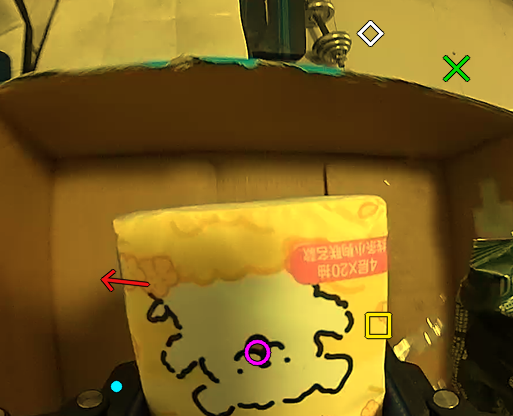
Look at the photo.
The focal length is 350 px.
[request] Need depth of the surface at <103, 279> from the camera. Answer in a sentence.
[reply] In camera coordinates, the surface at <103, 279> has a depth of 21.7 cm.
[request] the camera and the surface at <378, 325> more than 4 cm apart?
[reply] yes
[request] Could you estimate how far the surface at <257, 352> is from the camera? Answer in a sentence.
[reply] Looking through the camera, the surface at <257, 352> is about 7.8 cm away.
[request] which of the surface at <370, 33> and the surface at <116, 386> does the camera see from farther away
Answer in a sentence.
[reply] Of the surface at <370, 33> and the surface at <116, 386>, the one farther from the camera is the surface at <370, 33>.
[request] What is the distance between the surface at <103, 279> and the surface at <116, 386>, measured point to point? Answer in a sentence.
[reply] The surface at <103, 279> and the surface at <116, 386> are 15.3 cm apart.
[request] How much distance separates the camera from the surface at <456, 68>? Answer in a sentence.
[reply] Seen from the camera, the surface at <456, 68> lies at a depth of 132.2 cm.
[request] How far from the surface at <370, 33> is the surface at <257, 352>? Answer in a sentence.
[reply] A string stretched from the surface at <257, 352> to the surface at <370, 33> would measure 146.9 cm.
